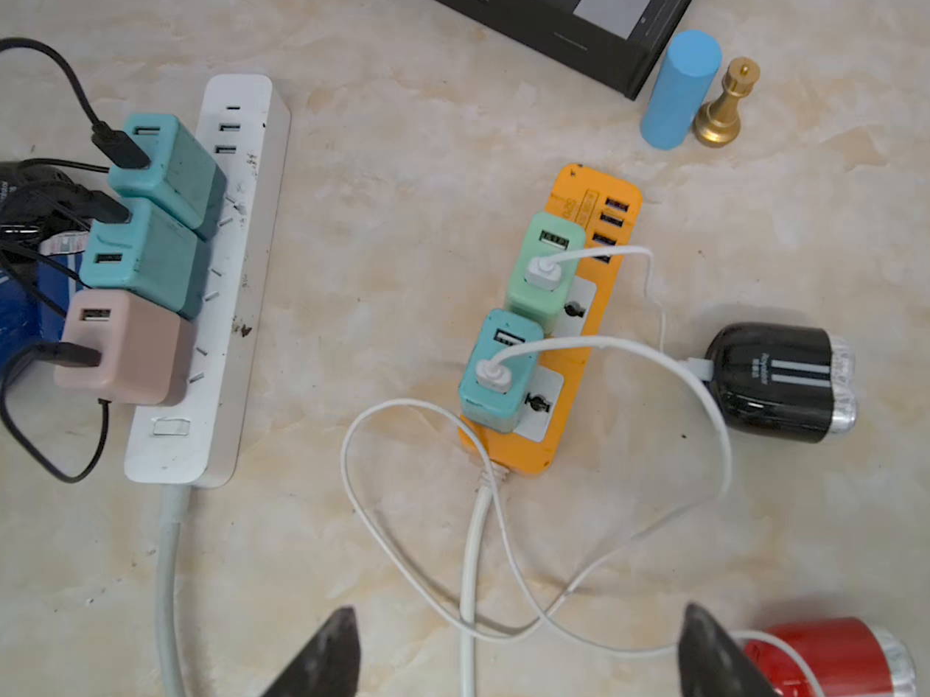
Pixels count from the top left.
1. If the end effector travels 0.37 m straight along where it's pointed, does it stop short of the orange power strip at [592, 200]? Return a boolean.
false
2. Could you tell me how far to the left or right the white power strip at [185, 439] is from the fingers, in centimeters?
16.5 cm left
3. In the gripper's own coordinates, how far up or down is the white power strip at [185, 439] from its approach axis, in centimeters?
5.2 cm down
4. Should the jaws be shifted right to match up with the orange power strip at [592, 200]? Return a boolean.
true
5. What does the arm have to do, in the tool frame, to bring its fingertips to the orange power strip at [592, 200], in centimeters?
3.8 cm right, 3.9 cm up, 22.4 cm forward
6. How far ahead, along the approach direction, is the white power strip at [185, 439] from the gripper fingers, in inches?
approx. 5.4 in
